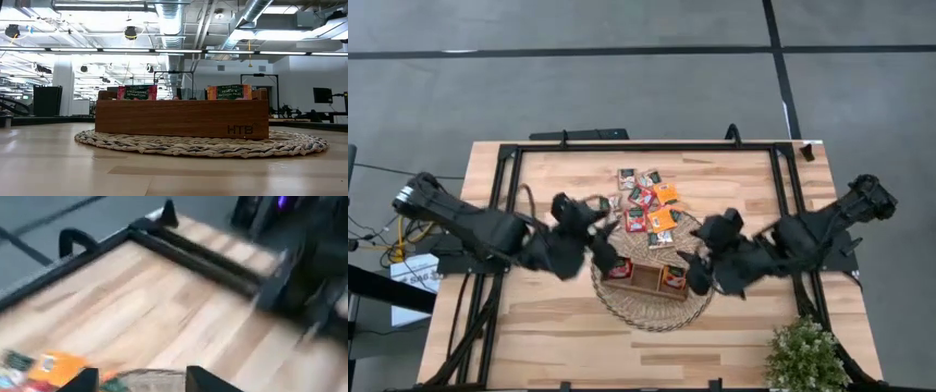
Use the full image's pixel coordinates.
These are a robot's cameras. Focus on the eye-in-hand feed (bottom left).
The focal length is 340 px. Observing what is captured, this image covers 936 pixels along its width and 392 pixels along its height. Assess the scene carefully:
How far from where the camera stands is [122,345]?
0.533m

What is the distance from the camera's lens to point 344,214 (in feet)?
1.754

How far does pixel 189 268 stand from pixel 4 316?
1.249 feet

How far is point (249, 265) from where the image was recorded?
2.493 ft

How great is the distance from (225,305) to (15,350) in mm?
384

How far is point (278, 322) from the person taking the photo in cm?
64.5

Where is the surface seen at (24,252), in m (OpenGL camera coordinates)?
(-0.941, 0.265, -2.032)

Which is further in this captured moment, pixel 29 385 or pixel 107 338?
pixel 107 338

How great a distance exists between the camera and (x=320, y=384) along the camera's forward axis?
0.550 m

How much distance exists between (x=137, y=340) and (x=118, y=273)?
0.592ft

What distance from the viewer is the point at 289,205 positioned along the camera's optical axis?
250.2 centimetres

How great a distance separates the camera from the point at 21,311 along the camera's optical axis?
0.546m

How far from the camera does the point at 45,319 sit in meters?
0.543

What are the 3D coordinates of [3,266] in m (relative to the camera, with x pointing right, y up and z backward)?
(-1.017, 0.172, -1.901)

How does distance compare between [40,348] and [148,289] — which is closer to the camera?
[40,348]

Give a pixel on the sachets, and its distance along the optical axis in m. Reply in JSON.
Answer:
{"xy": [38, 390], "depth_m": 0.430}

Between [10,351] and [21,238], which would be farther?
[21,238]

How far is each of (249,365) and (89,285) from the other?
31.7 cm
